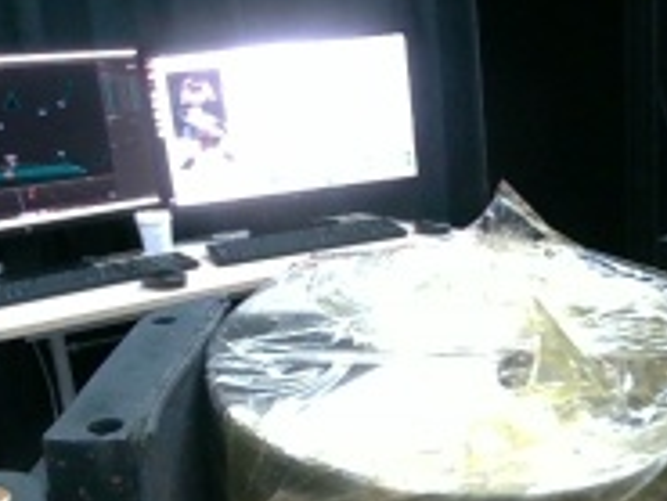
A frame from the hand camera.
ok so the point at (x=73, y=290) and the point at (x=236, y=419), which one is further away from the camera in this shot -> point at (x=73, y=290)
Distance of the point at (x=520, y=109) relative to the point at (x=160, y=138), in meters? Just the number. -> 0.9
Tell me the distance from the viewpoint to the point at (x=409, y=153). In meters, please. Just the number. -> 2.0
